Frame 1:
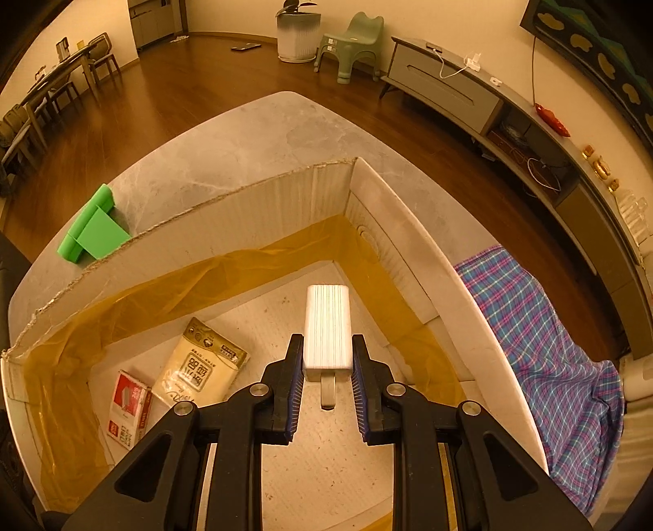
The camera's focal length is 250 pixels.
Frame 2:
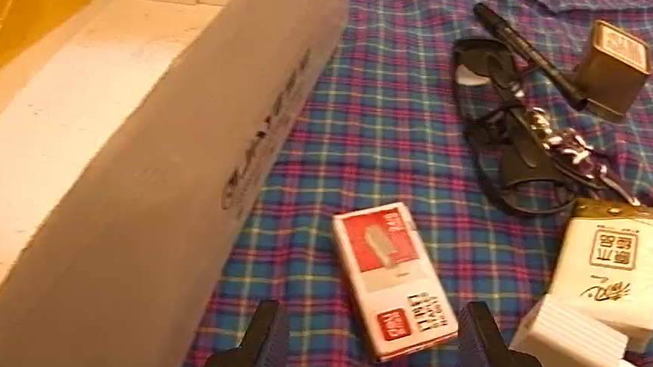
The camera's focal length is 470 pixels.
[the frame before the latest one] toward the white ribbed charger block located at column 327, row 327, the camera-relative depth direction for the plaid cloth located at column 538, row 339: closer
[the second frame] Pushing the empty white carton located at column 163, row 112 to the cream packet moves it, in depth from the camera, farther
